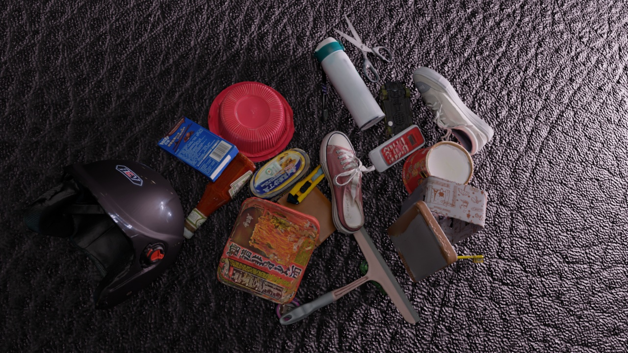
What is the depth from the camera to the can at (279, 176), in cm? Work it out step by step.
Edge pixels: (252, 195), (306, 152)
Physical size across the view ≈ 14.8 cm
Size in pixels = √((306 - 252)² + (195 - 152)²) = 69 px
Focal length ≈ 450 px
Distance = focal length × physical size / size in pixels = 450 × 14.8 / 69 = 96.5 cm
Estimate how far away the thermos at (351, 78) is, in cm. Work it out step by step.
Edge pixels: (322, 40), (374, 124)
Physical size across the view ≈ 22.9 cm
Size in pixels = √((374 - 322)² + (124 - 40)²) = 99 px
Distance = focal length × physical size / size in pixels = 450 × 22.9 / 99 = 104.1 cm
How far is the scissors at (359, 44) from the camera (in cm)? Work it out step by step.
Edge pixels: (344, 18), (392, 57)
Physical size across the view ≈ 14.5 cm
Size in pixels = √((392 - 344)² + (57 - 18)²) = 62 px
Distance = focal length × physical size / size in pixels = 450 × 14.5 / 62 = 105.2 cm
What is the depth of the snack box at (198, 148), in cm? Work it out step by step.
Edge pixels: (171, 128), (227, 165)
Physical size across the view ≈ 14.1 cm
Size in pixels = √((227 - 171)² + (165 - 128)²) = 67 px
Distance = focal length × physical size / size in pixels = 450 × 14.1 / 67 = 94.7 cm
